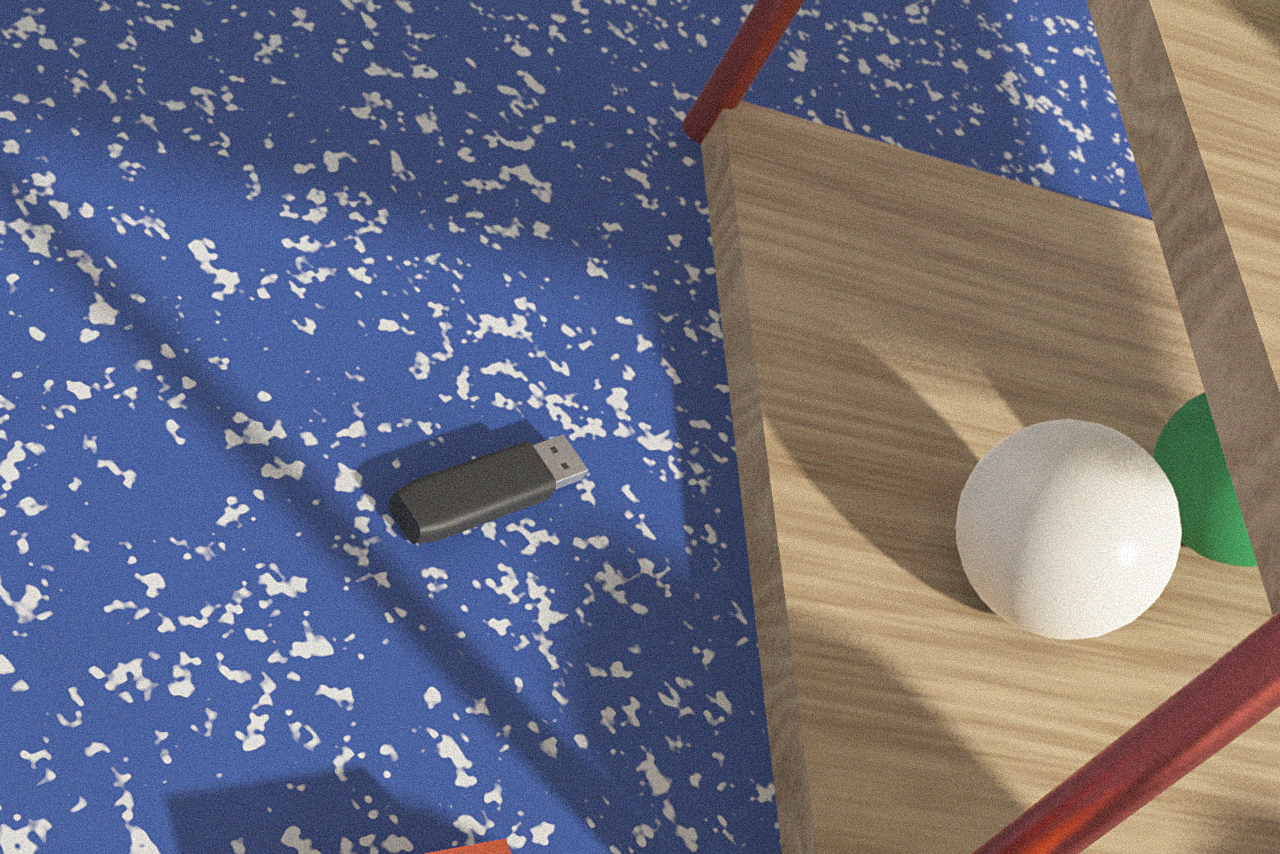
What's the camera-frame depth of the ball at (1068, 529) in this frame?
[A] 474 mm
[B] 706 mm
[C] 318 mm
[A]
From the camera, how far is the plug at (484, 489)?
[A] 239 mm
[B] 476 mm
[B]
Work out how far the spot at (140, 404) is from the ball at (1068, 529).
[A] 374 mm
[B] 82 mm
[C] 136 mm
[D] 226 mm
[D]
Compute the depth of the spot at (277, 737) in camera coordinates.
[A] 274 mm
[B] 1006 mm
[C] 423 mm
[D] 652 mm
[C]
